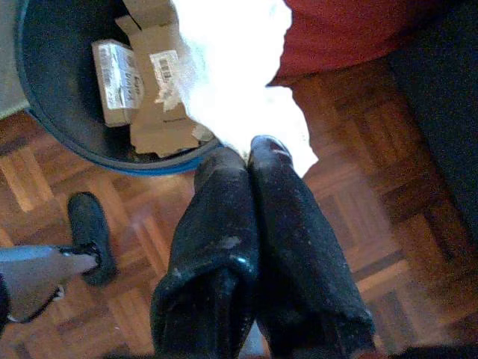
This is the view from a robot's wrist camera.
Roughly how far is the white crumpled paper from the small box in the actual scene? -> approximately 42cm
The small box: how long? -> approximately 13cm
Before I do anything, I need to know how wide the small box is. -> approximately 6cm
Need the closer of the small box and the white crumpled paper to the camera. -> the white crumpled paper
